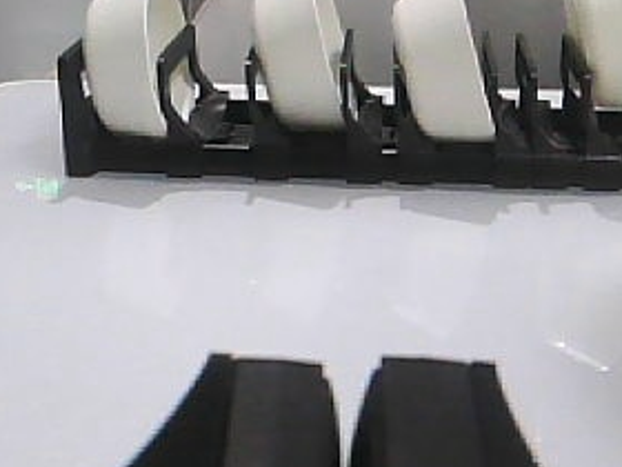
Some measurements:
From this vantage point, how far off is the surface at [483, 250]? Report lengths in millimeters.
613 millimeters
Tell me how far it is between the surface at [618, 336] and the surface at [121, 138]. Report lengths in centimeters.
34.6 centimeters
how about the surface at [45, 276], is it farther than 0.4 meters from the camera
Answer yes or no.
Yes
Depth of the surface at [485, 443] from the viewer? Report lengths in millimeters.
100 millimeters
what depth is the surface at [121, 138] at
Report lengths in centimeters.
70.7 centimeters
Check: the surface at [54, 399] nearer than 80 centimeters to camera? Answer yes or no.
Yes
